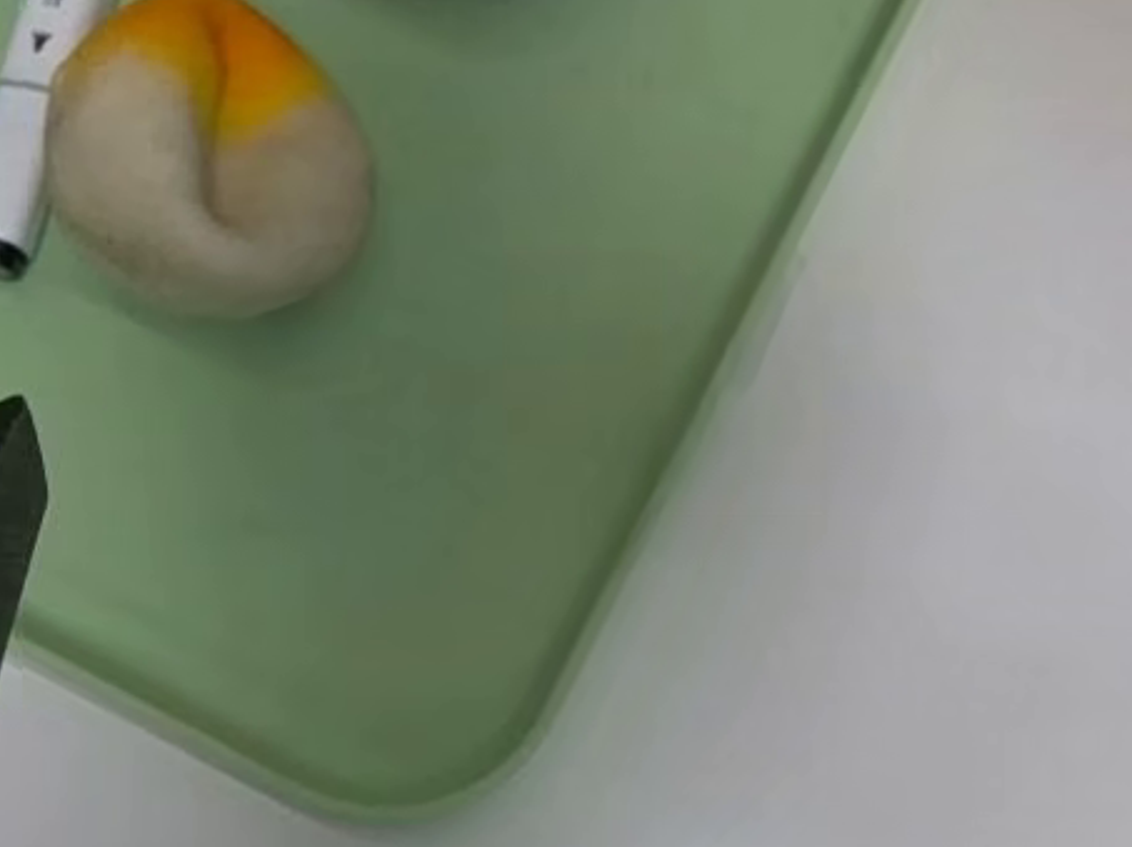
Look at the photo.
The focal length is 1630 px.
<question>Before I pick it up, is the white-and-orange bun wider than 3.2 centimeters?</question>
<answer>yes</answer>
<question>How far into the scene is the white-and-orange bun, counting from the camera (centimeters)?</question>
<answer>29.5</answer>
